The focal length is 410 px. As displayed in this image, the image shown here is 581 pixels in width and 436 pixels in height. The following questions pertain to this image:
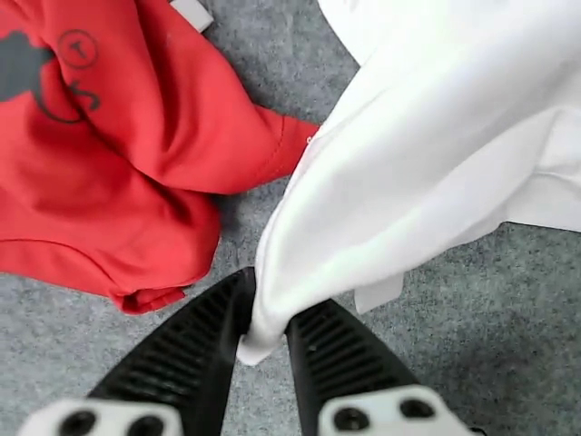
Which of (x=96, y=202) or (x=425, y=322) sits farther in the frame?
(x=425, y=322)

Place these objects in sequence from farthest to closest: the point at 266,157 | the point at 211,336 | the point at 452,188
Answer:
the point at 266,157 → the point at 452,188 → the point at 211,336

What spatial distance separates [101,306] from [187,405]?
160mm

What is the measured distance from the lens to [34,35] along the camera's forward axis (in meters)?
0.135

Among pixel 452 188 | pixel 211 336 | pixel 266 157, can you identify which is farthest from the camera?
pixel 266 157

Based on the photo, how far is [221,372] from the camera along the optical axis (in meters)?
0.094

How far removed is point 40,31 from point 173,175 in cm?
6.4

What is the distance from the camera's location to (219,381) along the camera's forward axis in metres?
0.094

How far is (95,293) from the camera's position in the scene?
0.203 meters

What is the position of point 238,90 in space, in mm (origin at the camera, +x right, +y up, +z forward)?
(-16, 50, 166)

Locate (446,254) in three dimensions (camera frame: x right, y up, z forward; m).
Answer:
(0.078, -0.019, 0.193)

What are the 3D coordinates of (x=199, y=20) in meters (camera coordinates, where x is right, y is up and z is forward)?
(-0.034, 0.081, 0.174)

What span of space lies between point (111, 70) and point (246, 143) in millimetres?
55

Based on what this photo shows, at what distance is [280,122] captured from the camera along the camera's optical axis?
0.171 meters

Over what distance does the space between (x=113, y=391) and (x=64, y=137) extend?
0.099 metres

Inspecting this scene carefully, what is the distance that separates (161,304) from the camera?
0.653 ft

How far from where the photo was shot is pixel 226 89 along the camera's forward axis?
6.51 inches

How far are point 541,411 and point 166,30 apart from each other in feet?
0.818

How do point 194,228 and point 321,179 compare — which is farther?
point 194,228

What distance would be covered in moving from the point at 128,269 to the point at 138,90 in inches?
3.00

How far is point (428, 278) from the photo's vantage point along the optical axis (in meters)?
0.198

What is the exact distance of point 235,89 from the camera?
6.53 inches

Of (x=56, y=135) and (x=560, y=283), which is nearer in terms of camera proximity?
(x=56, y=135)
